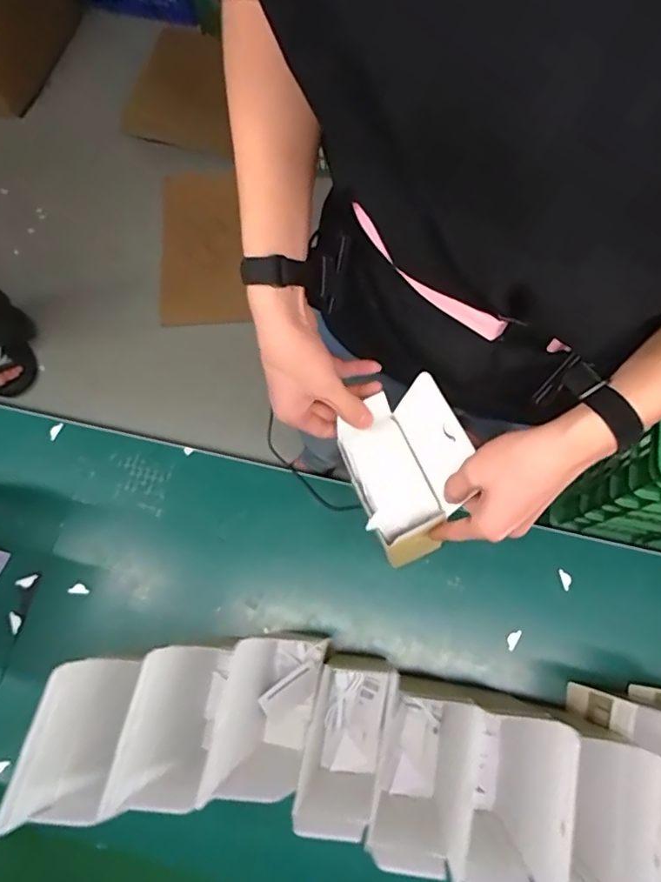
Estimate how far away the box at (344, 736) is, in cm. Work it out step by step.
Edge pixels: (362, 655), (325, 839)
Physical size ≈ 18.1 cm
Size in the image = √((362 - 325)² + (839 - 655)²) = 188 px
Focal length ≈ 560 px
Distance from the camera = focal length · physical size / size in the image = 560 · 18.1 / 188 = 53.9 cm
